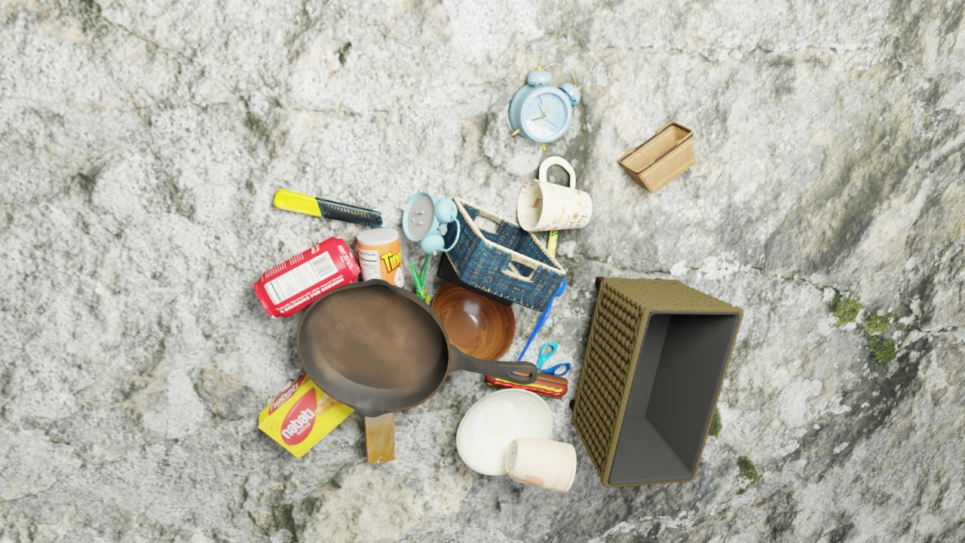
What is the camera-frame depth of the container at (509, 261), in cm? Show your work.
Opposite edges: (454, 198), (543, 309)
Actual size parallel to the image plane ≈ 21.2 cm
Apparent size = √((543 - 454)² + (309 - 198)²) = 142 px
Focal length ≈ 690 px
Distance = focal length × actual size / apparent size = 690 × 21.2 / 142 = 103.0 cm
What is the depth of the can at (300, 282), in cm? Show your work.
Opposite edges: (260, 303), (353, 254)
Actual size parallel to the image plane ≈ 15.5 cm
Apparent size = √((353 - 260)² + (303 - 254)²) = 105 px
Distance = focal length × actual size / apparent size = 690 × 15.5 / 105 = 101.9 cm
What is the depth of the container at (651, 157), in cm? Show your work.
Opposite edges: (629, 175), (692, 131)
Actual size parallel to the image plane ≈ 12.4 cm
Apparent size = √((692 - 629)² + (175 - 131)²) = 77 px
Distance = focal length × actual size / apparent size = 690 × 12.4 / 77 = 111.1 cm
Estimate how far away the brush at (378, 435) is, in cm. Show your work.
Opposite edges: (379, 415), (382, 462)
Actual size parallel to the image plane ≈ 7.9 cm
Apparent size = √((382 - 379)² + (462 - 415)²) = 47 px
Distance = focal length × actual size / apparent size = 690 × 7.9 / 47 = 116.0 cm
